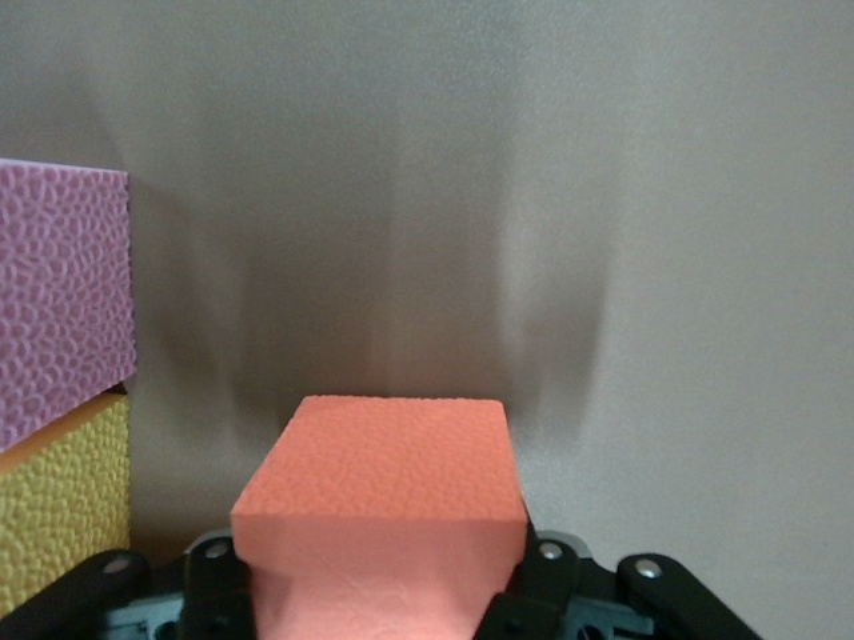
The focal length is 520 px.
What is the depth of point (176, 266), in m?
0.15
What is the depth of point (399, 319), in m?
0.15
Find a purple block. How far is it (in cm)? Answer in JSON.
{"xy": [67, 312], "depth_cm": 12.6}
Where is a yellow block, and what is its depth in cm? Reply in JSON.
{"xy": [63, 476], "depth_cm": 13.5}
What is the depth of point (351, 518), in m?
0.10
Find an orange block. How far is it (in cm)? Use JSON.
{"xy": [380, 519], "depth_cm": 10.0}
